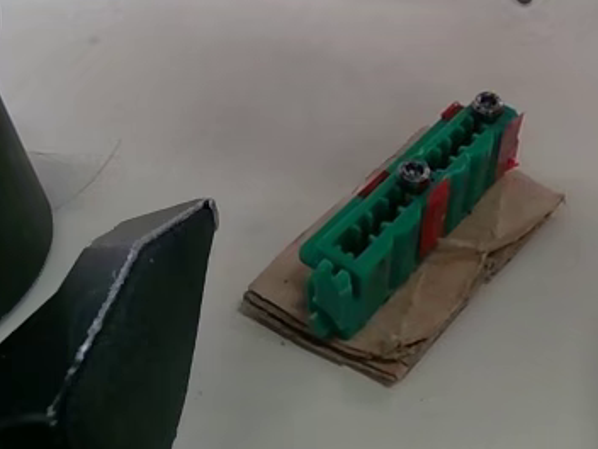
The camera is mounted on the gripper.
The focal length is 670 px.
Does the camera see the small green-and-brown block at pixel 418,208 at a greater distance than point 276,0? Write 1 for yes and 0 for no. 0
